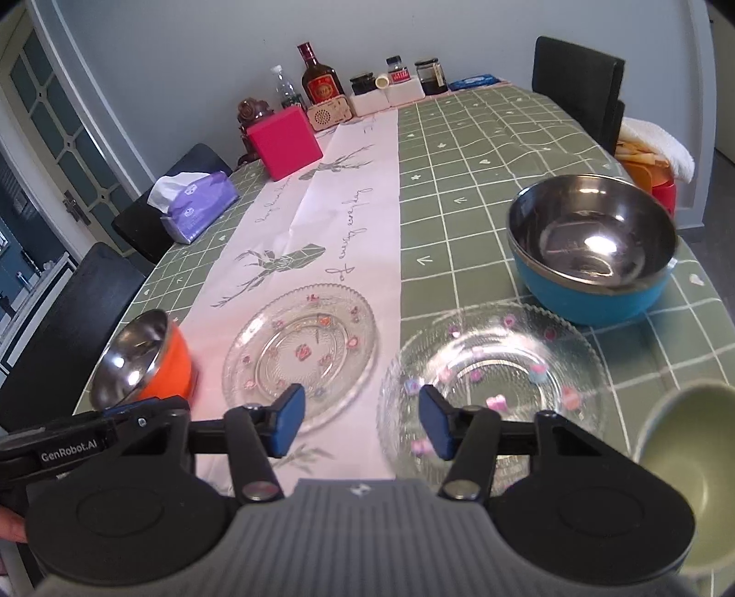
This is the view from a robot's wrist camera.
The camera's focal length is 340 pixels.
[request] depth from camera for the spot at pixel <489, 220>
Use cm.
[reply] 33.6 cm
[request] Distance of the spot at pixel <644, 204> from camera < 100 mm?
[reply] no
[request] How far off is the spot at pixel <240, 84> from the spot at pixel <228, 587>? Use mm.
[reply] 1138 mm
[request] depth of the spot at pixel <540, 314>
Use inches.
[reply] 9.0 in
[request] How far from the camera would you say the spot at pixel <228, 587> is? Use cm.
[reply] 3.2 cm
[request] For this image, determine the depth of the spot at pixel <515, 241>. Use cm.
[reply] 20.2 cm
